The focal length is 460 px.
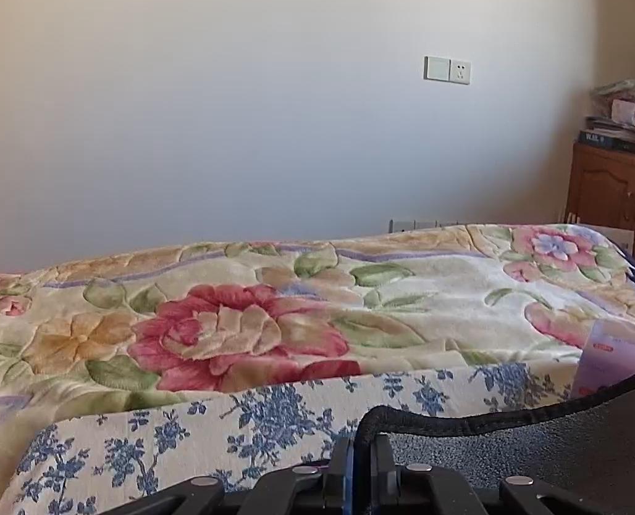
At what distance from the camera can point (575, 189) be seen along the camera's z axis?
1.590 meters

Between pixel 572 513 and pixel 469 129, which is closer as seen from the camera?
pixel 572 513

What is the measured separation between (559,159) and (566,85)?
0.996 feet

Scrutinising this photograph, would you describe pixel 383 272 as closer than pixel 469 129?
Yes

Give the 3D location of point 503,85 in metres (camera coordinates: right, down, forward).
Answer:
(0.637, -0.643, 1.475)

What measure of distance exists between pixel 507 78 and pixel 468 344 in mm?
1326

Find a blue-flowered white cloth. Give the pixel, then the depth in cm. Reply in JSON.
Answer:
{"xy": [164, 438], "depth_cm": 32.4}

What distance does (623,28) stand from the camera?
1.434 meters

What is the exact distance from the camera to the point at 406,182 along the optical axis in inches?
60.63

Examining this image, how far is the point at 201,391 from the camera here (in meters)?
0.392

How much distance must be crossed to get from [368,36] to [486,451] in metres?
1.449

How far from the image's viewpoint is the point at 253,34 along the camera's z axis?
4.316 ft

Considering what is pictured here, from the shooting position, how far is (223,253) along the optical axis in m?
0.743

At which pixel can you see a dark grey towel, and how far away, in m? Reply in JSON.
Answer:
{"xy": [608, 469], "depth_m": 0.162}

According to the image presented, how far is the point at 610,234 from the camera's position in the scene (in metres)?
1.340

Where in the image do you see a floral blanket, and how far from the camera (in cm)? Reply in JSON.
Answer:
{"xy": [238, 333], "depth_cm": 52.8}

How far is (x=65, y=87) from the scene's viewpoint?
4.111 ft

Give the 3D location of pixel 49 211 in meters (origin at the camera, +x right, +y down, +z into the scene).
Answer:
(-0.904, -0.193, 1.364)

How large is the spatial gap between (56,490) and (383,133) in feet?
4.599

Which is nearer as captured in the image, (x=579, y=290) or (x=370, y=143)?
(x=579, y=290)
